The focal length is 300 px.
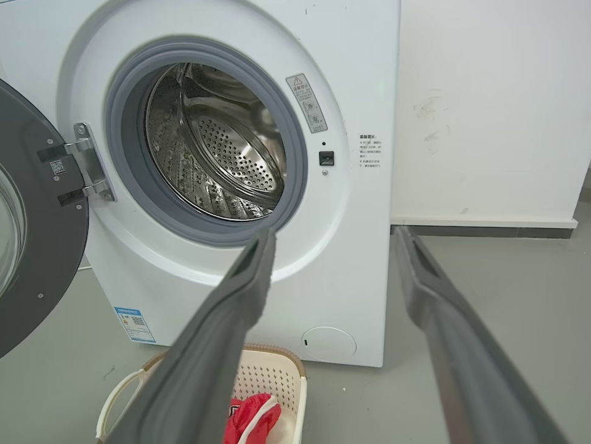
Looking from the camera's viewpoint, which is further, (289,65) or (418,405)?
(418,405)

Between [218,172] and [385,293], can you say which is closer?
[385,293]

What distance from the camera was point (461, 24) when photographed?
0.763 metres

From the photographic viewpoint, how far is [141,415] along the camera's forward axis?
5.6 cm

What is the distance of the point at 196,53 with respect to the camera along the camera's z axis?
42.4cm

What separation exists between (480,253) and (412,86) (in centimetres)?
58.2

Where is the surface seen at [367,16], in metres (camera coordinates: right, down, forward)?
(0.082, -0.239, 0.341)

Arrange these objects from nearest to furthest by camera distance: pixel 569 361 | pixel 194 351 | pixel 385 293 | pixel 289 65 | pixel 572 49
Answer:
1. pixel 194 351
2. pixel 289 65
3. pixel 385 293
4. pixel 569 361
5. pixel 572 49

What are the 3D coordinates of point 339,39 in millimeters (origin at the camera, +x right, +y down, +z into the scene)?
(53, -221, 359)

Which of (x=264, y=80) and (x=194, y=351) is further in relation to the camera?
(x=264, y=80)

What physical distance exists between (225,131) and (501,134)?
82.2cm

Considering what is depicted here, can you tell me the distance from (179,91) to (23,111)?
41.9 cm

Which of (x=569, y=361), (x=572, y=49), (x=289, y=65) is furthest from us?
(x=572, y=49)

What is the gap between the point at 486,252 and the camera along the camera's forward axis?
95.2cm

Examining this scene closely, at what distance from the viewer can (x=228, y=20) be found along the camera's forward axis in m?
0.396

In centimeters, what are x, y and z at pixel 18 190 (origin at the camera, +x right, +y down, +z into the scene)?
(-39.7, -4.5, 46.7)

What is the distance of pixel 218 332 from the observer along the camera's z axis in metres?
0.075

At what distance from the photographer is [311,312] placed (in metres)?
0.591

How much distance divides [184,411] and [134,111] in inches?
22.69

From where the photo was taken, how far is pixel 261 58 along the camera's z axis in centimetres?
41.0

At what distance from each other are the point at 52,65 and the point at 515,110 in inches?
42.16

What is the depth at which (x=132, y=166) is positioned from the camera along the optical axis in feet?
1.832

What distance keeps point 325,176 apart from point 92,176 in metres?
0.408
